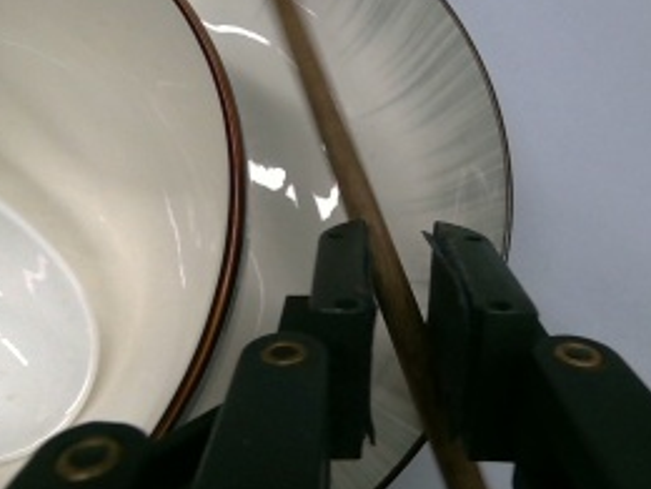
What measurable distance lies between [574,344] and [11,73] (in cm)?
12.0

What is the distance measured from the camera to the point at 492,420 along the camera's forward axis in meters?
0.076

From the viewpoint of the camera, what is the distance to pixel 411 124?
141 millimetres

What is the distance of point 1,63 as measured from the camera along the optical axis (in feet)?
0.376

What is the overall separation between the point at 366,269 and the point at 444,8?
0.081 metres

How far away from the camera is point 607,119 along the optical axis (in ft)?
0.545

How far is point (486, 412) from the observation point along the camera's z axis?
0.250 feet

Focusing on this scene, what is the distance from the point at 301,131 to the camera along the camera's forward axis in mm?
148

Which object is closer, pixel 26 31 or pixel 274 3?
pixel 26 31

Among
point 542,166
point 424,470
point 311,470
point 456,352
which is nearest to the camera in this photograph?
point 311,470

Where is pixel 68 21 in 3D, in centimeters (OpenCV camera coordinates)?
(-4.8, -4.2, 10.5)

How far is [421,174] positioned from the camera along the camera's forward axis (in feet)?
0.451

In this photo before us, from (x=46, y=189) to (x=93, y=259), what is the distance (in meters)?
0.020

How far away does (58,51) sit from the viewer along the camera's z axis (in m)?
0.111

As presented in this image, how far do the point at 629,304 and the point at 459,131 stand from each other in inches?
2.84

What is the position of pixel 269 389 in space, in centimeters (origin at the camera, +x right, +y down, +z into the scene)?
(-0.6, 1.7, 6.4)

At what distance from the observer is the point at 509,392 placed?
75 millimetres

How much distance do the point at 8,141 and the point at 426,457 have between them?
0.122m

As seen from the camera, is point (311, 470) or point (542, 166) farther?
point (542, 166)

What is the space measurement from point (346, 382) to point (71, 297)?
6.9 cm

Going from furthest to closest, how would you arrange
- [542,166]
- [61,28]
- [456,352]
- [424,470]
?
[542,166] > [424,470] > [61,28] > [456,352]

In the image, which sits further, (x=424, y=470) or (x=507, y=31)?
(x=507, y=31)

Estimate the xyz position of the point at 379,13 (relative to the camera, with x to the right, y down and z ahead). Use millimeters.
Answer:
(14, -61, 144)
